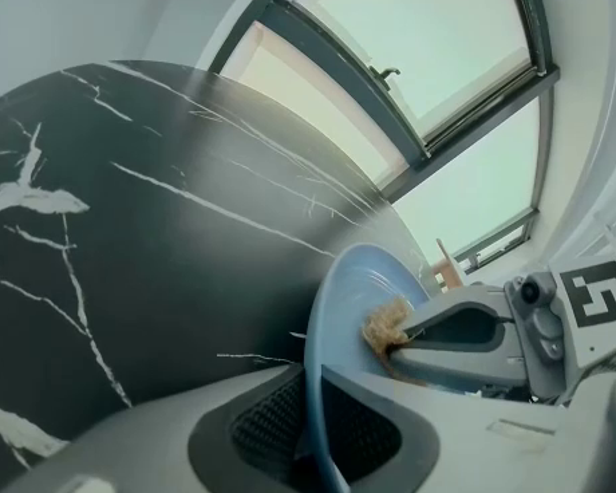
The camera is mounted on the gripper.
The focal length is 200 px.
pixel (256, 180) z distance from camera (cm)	18.4
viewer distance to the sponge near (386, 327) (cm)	14.9
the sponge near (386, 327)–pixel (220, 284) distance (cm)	12.9
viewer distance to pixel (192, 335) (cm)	8.1
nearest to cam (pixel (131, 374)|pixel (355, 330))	pixel (131, 374)
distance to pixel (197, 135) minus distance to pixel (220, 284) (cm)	5.7
